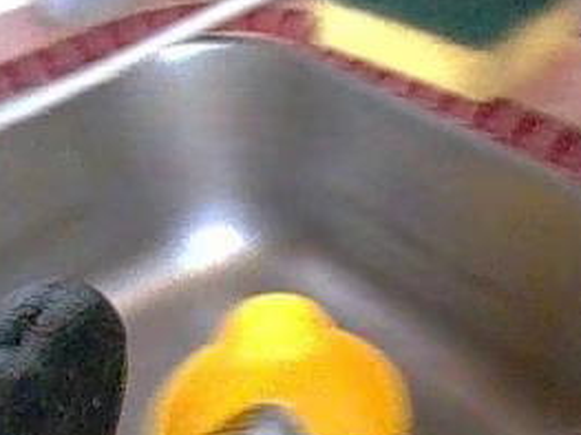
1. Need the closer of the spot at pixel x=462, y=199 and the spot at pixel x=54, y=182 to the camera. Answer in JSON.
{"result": "spot at pixel x=462, y=199"}
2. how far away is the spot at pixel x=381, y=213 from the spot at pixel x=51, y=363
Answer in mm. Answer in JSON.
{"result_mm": 357}
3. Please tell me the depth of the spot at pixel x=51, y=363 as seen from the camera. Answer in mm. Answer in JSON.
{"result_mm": 84}
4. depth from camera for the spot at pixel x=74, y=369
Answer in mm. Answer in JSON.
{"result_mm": 88}
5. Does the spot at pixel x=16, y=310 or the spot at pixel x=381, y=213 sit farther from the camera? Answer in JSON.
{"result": "spot at pixel x=381, y=213"}
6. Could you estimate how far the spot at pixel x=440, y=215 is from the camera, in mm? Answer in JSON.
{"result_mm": 401}
